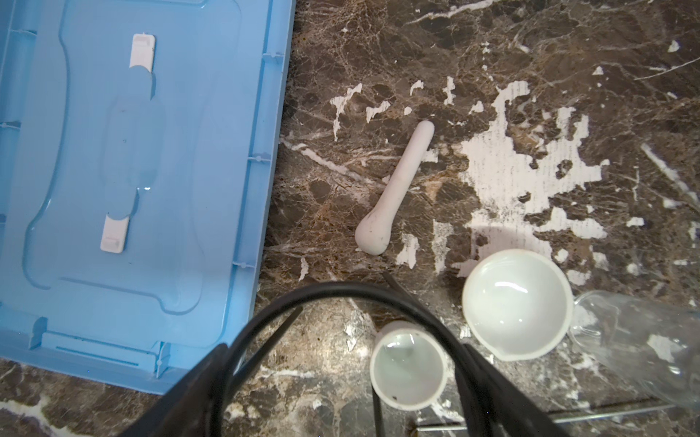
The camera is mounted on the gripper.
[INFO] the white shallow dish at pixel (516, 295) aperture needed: 2.6 in
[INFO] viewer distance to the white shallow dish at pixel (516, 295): 6.3 in
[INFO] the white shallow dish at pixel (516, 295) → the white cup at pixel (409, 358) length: 3.1 in
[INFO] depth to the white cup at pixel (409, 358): 6.3 in
